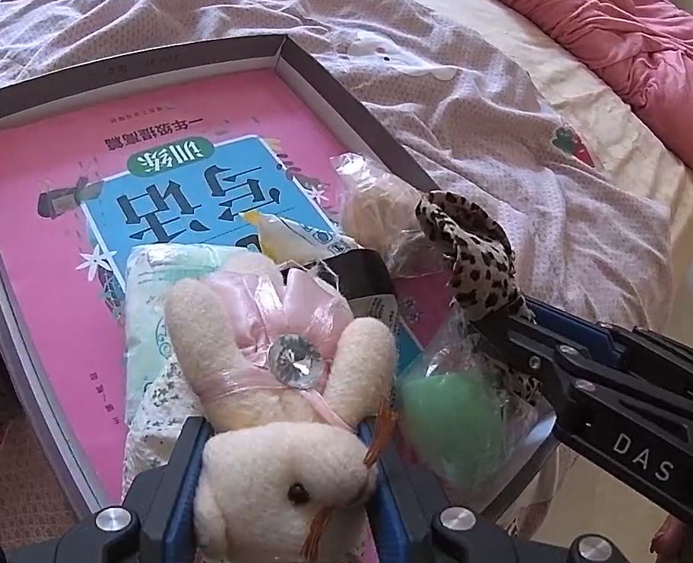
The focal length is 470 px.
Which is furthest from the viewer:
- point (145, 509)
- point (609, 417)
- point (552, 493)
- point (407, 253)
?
point (552, 493)

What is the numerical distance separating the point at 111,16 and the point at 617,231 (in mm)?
438

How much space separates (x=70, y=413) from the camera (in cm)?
15.7

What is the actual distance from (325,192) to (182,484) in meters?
0.20

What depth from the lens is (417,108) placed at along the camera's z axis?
343mm

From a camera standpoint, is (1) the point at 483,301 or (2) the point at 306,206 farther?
(2) the point at 306,206

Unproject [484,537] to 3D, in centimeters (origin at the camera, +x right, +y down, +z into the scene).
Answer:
(2.6, 4.5, 7.2)

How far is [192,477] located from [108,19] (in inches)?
12.93

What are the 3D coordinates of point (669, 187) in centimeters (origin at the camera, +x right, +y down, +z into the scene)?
(43.0, -12.8, 50.5)

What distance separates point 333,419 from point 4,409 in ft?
0.45

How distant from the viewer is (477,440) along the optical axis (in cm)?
18.2

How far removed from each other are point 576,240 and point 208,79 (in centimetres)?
29.8

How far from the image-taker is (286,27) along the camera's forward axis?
1.197 ft

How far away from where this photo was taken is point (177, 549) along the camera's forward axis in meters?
0.07

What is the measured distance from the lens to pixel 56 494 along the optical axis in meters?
0.14

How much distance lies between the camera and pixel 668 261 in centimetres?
36.4

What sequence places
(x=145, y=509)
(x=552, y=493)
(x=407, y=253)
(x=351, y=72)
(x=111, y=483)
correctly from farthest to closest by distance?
1. (x=351, y=72)
2. (x=552, y=493)
3. (x=407, y=253)
4. (x=111, y=483)
5. (x=145, y=509)

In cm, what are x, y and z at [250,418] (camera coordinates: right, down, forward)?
(-2.2, 3.2, 10.6)

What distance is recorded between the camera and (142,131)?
0.789ft

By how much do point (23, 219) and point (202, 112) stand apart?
12.7 cm

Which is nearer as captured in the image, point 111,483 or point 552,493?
point 111,483

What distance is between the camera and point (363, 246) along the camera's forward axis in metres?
0.23

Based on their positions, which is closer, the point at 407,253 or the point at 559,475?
the point at 407,253
